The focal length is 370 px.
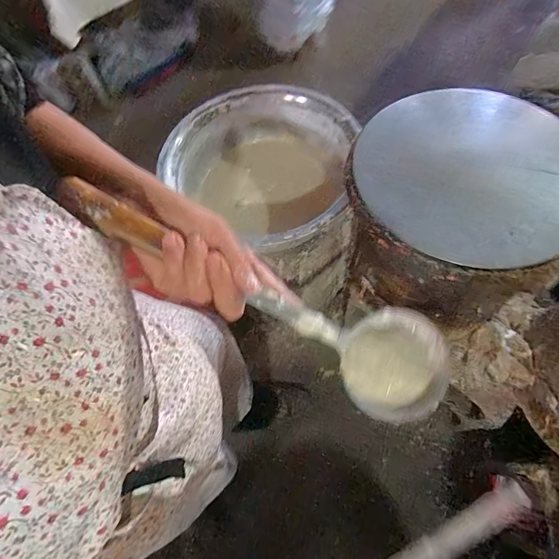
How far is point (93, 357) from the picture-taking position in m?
0.248

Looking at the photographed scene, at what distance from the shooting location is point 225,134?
3.422ft

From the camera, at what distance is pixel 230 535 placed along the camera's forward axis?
41.55 inches

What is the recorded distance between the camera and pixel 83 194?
0.282 meters

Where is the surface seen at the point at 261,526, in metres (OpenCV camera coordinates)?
(-0.047, 0.701, 1.089)

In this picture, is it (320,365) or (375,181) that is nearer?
(375,181)

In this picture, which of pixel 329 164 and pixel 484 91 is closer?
pixel 484 91

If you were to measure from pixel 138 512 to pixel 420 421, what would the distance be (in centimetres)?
111.8

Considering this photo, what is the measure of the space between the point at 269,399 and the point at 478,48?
2229 mm

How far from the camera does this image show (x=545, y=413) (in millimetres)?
721

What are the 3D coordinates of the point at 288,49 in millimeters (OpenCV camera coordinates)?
(65, -1505, 2311)

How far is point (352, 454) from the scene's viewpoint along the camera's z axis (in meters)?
1.304

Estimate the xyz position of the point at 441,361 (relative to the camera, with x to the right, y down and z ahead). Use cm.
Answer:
(14.6, 7.3, 32.7)

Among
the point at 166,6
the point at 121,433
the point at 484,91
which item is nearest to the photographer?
the point at 121,433

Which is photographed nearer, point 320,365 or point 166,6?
point 320,365

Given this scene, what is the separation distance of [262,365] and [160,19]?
2.270 meters

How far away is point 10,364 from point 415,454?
131.0 cm

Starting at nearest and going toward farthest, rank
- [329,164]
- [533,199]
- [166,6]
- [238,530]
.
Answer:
[533,199]
[329,164]
[238,530]
[166,6]

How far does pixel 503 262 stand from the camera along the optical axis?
1.693ft

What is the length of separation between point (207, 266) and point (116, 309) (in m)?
0.073

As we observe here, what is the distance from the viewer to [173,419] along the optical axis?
40.8cm

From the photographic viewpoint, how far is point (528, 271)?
0.524m

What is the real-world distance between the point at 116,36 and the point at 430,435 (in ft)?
9.020
